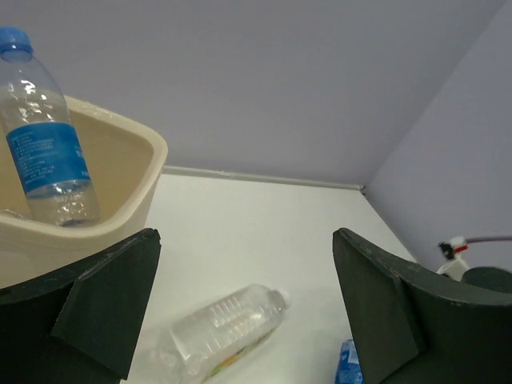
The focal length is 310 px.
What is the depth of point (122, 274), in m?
0.106
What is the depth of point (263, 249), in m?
0.693
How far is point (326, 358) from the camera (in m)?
0.544
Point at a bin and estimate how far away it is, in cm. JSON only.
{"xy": [125, 152], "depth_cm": 40.8}
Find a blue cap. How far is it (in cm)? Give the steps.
Location: (14, 39)
Edge pixels: (16, 28), (16, 50)
Apparent span = 50 - 28 = 22 px
Actual span ~ 2.3 cm
Depth = focal length * actual span / apparent span = 310 * 2.3 / 22 = 32.4 cm
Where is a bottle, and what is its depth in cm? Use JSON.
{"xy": [45, 148], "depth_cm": 30.3}
